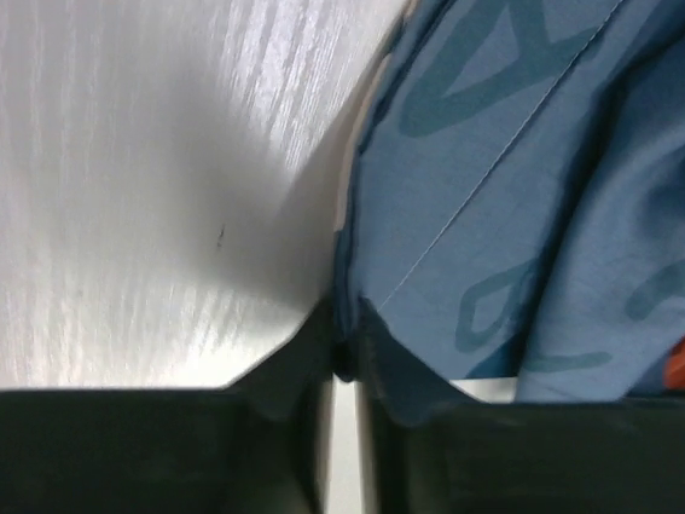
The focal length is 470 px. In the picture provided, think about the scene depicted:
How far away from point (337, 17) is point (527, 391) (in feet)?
0.622

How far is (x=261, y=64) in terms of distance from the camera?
0.289 ft

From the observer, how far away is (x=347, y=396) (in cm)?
18.0

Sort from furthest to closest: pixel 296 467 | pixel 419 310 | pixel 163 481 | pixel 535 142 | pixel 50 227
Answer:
1. pixel 419 310
2. pixel 535 142
3. pixel 50 227
4. pixel 296 467
5. pixel 163 481

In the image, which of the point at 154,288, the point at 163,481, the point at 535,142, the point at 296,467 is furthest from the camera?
the point at 535,142

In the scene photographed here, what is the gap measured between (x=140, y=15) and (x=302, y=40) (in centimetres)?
2.9

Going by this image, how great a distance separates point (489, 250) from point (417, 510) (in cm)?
13.5

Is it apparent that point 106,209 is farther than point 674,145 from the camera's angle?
No

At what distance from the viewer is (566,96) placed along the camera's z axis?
0.132 metres

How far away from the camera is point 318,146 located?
0.106 meters

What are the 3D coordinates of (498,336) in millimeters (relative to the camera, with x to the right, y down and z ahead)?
(66, 34, 199)

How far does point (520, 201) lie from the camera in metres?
0.152

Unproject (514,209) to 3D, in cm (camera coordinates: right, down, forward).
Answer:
(5.6, -1.5, 15.3)

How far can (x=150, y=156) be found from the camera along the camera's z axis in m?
0.090

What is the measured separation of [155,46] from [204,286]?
5.9 centimetres

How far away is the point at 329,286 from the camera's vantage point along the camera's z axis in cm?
14.1

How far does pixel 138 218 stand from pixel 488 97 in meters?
0.090

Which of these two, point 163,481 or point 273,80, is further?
point 273,80

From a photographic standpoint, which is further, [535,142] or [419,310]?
[419,310]

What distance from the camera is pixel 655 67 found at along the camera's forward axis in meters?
0.135

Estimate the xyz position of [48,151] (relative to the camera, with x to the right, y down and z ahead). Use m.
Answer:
(-0.052, -0.019, 0.082)

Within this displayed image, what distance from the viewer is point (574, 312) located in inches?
7.45

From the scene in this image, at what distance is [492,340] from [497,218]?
6.8 cm
